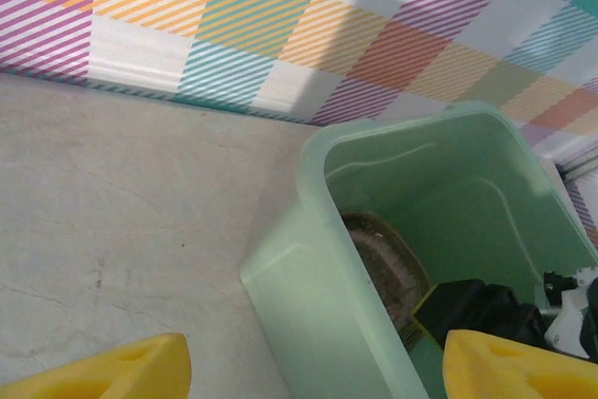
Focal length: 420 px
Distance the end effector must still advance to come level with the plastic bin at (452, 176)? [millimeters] 323mm.
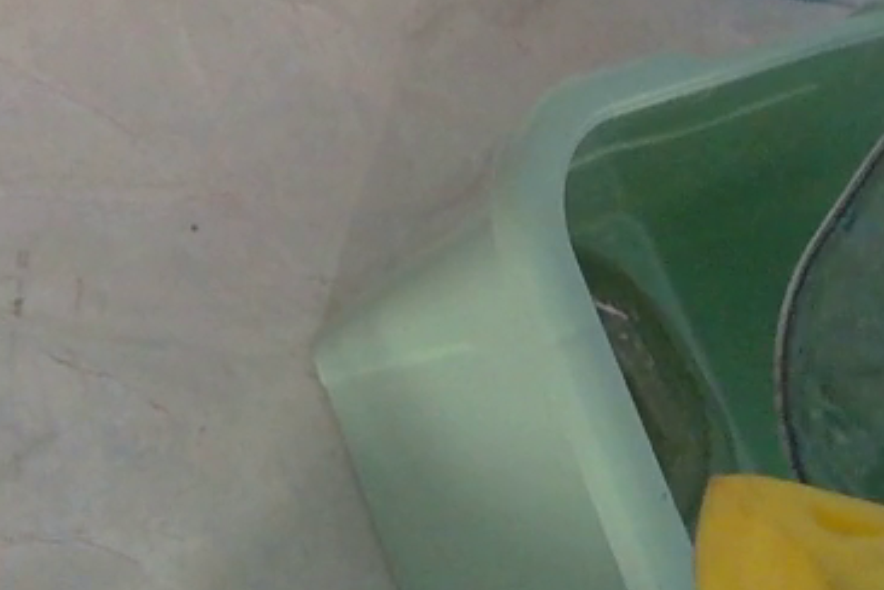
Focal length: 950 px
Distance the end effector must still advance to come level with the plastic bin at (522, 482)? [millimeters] 134mm.
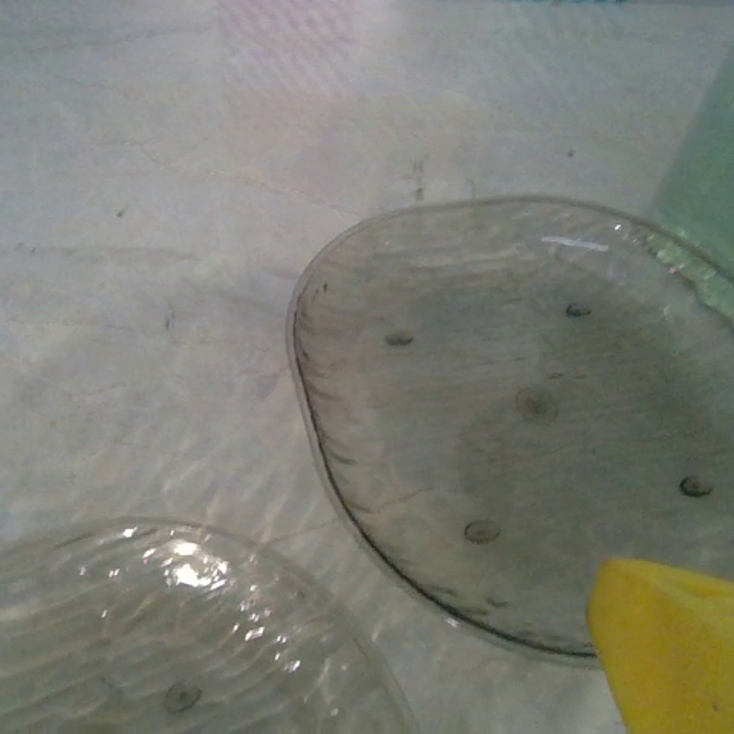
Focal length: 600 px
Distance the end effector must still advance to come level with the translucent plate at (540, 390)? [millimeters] 92mm.
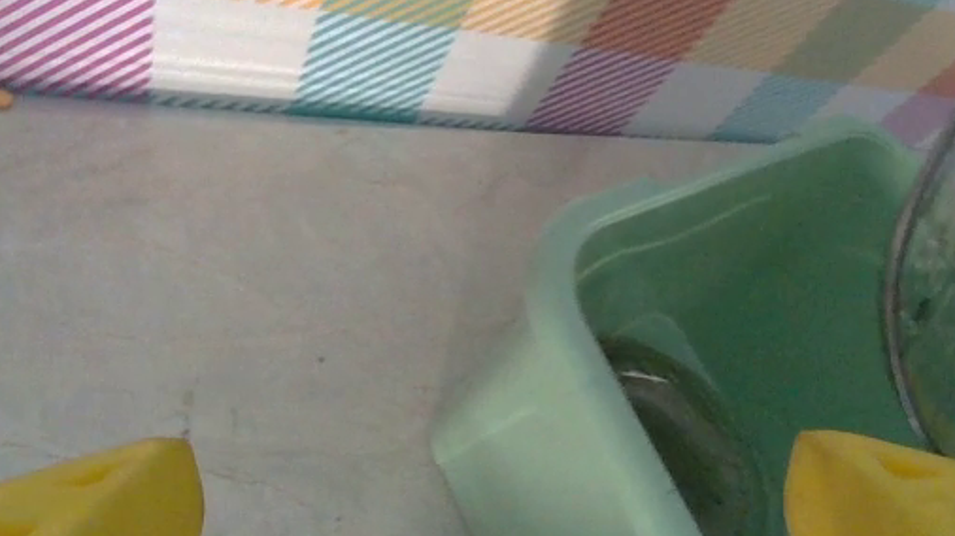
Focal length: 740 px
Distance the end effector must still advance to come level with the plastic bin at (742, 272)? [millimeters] 326mm.
